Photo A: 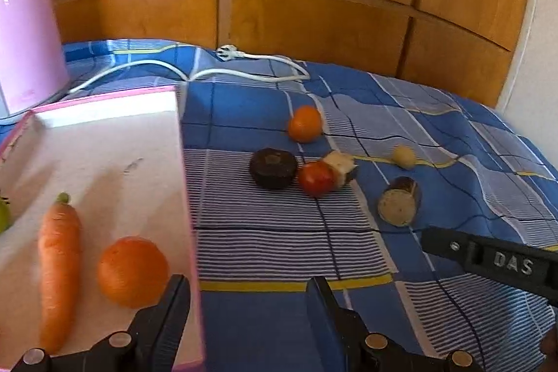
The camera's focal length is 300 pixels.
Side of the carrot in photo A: left.
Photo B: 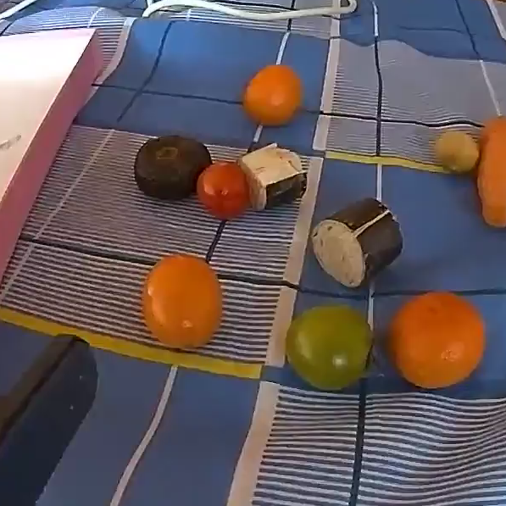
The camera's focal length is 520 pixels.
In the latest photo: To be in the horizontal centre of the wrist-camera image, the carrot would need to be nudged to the left.
